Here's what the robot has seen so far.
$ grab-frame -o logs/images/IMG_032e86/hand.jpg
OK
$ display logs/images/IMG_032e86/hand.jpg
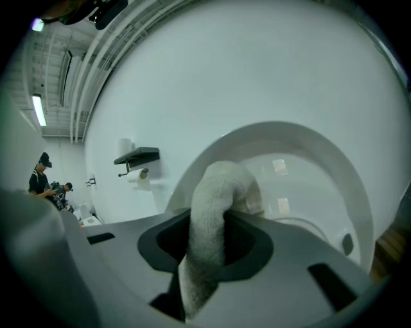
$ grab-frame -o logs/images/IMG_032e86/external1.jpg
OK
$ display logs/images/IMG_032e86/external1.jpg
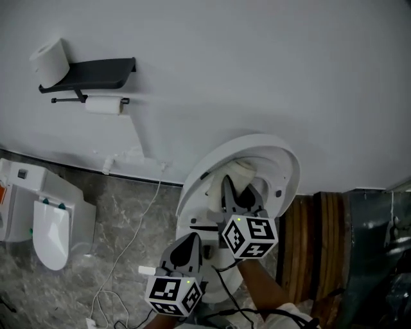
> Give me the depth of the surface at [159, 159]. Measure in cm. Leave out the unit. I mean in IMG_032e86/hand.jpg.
40.1
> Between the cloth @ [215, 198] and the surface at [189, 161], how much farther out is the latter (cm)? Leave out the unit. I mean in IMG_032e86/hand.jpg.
24.8
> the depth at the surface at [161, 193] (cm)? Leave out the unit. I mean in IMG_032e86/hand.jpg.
40.7
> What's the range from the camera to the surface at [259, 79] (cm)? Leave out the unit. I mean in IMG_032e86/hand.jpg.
23.2
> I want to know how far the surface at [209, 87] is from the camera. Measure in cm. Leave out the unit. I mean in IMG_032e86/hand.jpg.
29.8
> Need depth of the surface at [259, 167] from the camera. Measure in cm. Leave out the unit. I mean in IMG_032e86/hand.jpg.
14.0
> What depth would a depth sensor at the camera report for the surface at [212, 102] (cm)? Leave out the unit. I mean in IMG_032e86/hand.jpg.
29.8
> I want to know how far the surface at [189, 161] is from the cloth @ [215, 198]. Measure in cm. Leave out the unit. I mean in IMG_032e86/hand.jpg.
26.1
